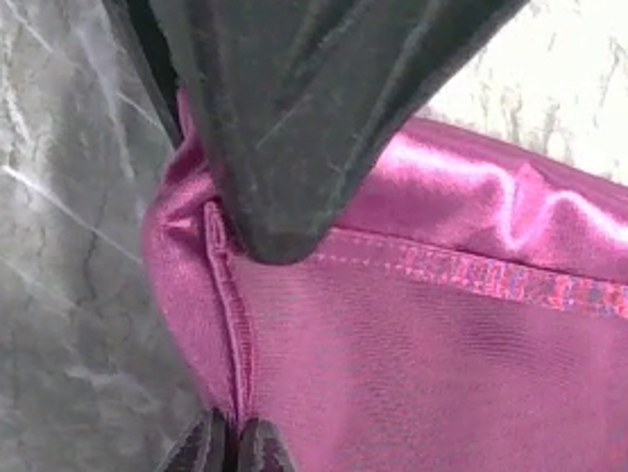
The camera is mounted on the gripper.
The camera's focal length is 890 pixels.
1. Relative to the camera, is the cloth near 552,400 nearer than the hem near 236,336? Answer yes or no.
No
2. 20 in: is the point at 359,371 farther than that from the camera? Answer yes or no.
No
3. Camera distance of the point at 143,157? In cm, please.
18.0 cm
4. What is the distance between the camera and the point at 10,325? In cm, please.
16.5 cm
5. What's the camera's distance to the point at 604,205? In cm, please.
21.8 cm
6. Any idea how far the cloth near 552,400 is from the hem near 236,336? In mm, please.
96 mm
